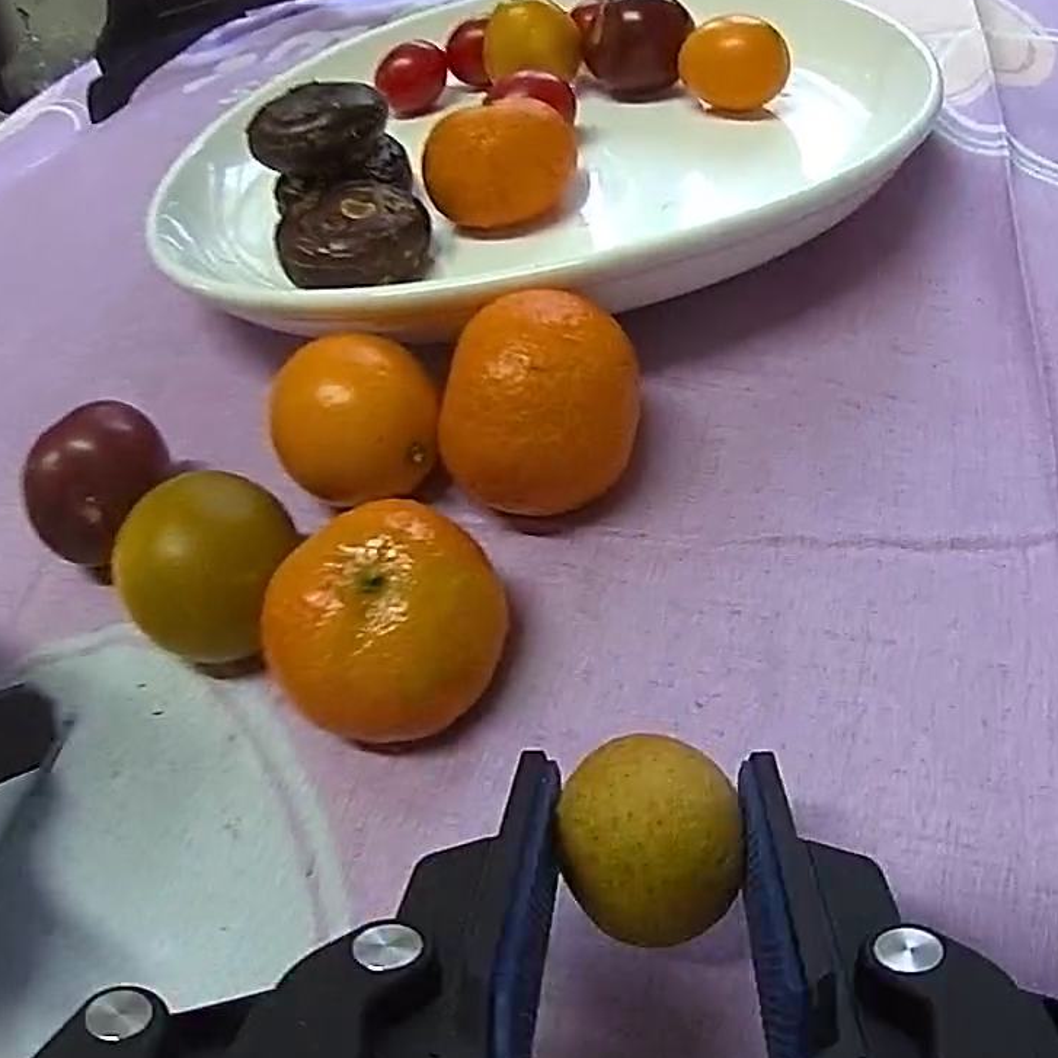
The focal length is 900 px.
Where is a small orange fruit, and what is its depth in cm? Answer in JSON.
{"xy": [382, 622], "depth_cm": 13.8}
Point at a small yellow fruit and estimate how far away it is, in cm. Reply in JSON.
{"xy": [648, 820], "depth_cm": 10.3}
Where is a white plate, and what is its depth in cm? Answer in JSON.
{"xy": [681, 195], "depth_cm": 24.5}
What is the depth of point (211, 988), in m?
0.13
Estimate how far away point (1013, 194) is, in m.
0.22
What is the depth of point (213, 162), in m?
0.27
